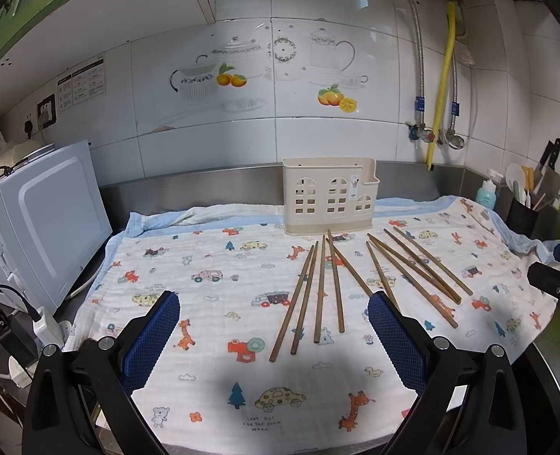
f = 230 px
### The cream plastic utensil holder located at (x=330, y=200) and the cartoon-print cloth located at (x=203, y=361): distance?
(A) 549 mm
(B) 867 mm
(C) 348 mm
(C)

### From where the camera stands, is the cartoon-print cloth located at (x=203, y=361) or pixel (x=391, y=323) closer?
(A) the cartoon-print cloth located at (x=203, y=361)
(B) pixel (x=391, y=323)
(B)

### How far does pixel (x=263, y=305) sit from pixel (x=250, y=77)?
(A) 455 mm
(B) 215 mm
(A)

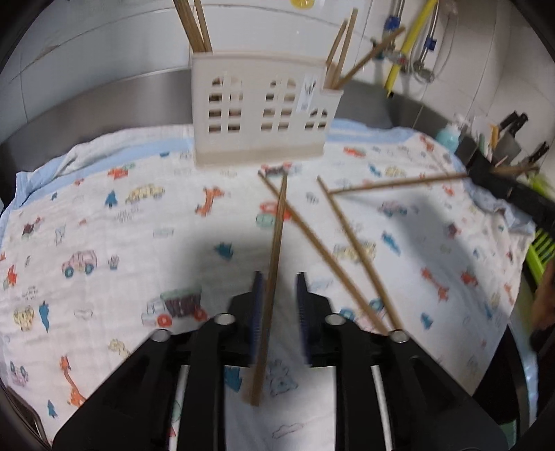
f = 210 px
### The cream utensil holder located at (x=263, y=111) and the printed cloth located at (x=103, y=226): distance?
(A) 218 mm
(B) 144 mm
(A)

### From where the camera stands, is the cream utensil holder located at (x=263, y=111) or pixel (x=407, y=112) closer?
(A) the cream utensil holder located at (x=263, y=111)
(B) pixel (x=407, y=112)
(A)

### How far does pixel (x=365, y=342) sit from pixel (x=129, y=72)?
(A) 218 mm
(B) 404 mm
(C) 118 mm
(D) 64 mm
(B)

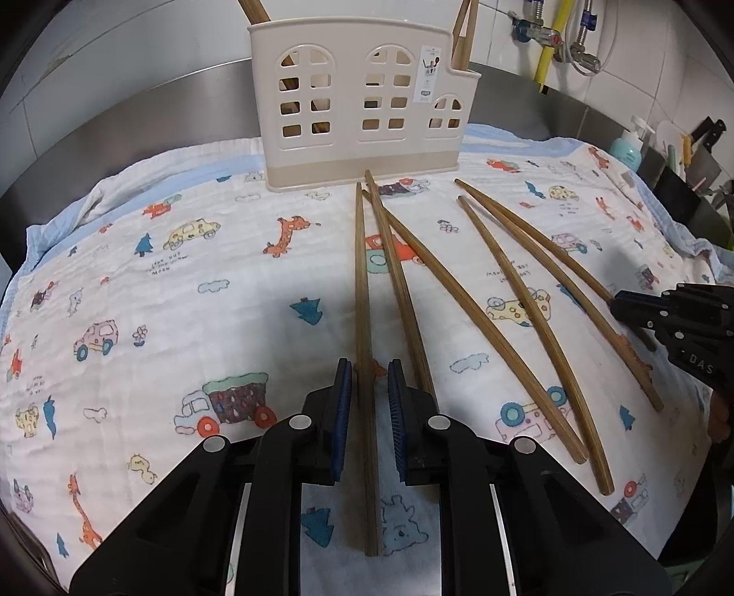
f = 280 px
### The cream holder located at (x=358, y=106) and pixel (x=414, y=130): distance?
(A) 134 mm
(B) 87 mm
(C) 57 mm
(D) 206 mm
(C)

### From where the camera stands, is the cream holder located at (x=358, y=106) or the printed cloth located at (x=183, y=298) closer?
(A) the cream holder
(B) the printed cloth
(B)

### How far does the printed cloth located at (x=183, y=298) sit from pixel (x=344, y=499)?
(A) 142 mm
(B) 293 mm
(A)

